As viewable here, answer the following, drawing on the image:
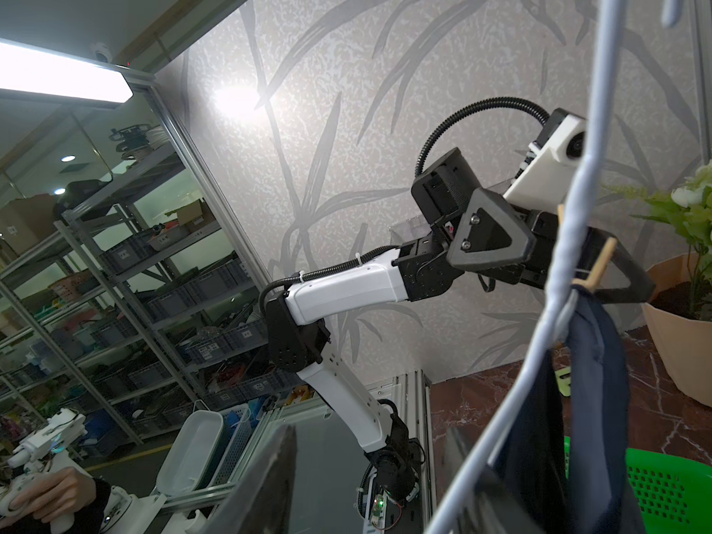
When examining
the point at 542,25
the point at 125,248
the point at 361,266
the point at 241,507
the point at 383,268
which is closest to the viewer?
the point at 241,507

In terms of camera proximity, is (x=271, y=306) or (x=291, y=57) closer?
(x=271, y=306)

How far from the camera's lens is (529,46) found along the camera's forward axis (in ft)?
1.85

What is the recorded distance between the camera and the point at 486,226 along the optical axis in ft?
0.80

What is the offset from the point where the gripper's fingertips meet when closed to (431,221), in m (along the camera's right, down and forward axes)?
(0.087, -0.102, 0.262)

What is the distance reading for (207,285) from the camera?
2272 millimetres

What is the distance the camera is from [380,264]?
0.40m

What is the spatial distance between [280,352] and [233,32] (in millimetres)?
624

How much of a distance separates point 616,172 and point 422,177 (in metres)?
0.56

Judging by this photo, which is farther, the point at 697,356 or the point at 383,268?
the point at 697,356

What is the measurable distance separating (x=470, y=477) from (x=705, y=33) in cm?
83.5

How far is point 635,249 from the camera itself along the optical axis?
0.65 metres

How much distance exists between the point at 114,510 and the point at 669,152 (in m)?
1.51

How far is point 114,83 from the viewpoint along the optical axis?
58.3 cm

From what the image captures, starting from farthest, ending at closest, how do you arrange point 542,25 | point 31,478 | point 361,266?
point 31,478
point 542,25
point 361,266

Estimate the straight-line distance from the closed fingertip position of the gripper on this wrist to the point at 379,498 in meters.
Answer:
0.63

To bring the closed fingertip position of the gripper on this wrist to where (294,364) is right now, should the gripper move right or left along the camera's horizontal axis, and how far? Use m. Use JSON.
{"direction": "left", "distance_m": 0.098}

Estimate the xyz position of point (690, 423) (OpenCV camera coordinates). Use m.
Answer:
(0.540, 0.234, 0.457)

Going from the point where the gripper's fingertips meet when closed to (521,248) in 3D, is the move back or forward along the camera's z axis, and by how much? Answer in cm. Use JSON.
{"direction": "forward", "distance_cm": 10.5}

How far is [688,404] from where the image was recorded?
1.569 ft

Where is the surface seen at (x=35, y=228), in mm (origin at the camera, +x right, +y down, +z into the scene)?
(-2375, -265, 2341)

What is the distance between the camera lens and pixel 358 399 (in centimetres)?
51.5

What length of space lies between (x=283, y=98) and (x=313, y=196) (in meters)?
0.21

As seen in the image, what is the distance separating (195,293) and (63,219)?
106.9cm

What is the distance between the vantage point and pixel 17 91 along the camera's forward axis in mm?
451

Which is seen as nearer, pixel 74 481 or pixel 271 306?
pixel 271 306

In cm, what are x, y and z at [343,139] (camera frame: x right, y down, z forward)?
(-2.6, -26.8, 68.4)
